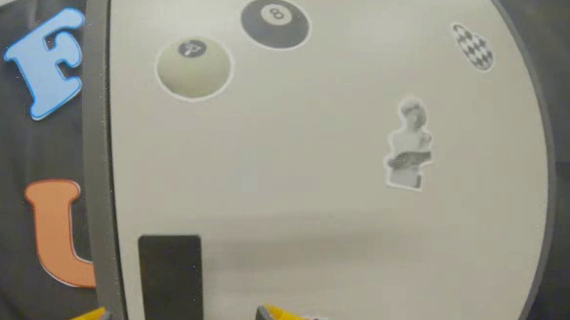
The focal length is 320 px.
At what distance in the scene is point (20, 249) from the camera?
23.82 inches

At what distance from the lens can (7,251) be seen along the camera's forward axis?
59.1 centimetres

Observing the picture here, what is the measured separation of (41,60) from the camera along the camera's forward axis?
709 mm

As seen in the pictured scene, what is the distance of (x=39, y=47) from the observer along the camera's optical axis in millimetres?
711

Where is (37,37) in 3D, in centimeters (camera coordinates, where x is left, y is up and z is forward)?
(74.2, 50.1, 71.3)

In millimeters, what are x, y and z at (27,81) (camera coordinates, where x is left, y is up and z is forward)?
(741, 308, 689)

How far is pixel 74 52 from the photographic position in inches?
28.90

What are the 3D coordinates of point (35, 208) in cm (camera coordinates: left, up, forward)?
(65.2, -14.2, 63.4)

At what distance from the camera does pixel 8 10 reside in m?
0.70

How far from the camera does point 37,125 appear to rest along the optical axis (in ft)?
2.23

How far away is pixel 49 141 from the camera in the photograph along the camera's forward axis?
26.92 inches

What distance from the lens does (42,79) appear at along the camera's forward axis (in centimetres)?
70.4
